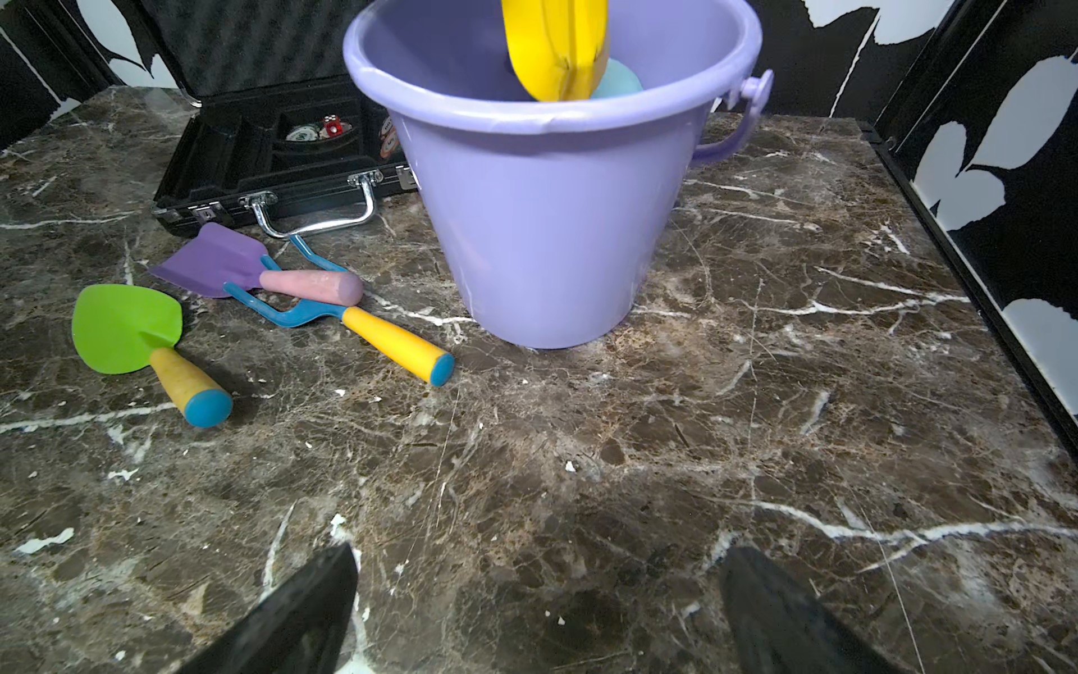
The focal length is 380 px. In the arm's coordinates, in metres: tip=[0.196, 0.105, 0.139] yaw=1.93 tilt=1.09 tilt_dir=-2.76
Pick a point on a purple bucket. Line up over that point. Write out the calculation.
Purple bucket: at (548, 183)
Where the gripper would land: (550, 605)
Offset right in the picture: about 0.006 m
Offset up in the picture: about 0.138 m
Picture right, in the arm's axes = (cos(yaw), sin(yaw)) = (cos(1.93), sin(1.93)) = (-0.352, 0.936)
Picture up, in the arm's axes = (-sin(yaw), cos(yaw)) = (-0.936, -0.352)
Move = offset right * picture right + offset up * picture up = 0.006 * (-0.352, 0.936) + 0.138 * (-0.936, -0.352) = (-0.131, -0.043) m
New position = tip + move = (0.196, 0.105) + (-0.131, -0.043) = (0.065, 0.062) m
Distance to move = sqrt((-0.131)^2 + (-0.043)^2) = 0.138 m
Lined up before moving (within 0.02 m)? 0.138 >= 0.02, so no
